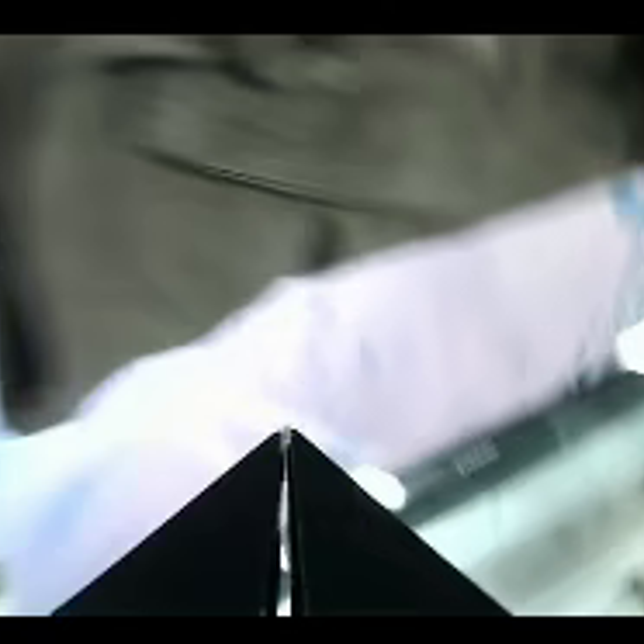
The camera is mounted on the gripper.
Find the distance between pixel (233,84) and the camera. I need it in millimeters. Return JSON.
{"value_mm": 320}

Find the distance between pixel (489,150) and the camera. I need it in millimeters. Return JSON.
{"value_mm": 410}

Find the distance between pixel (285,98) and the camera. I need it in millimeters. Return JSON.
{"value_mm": 334}

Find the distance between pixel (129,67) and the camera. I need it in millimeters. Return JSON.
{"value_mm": 296}

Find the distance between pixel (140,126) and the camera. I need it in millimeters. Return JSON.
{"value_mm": 304}

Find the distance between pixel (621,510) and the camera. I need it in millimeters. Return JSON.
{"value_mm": 546}

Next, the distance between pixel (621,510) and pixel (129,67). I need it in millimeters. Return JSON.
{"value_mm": 421}

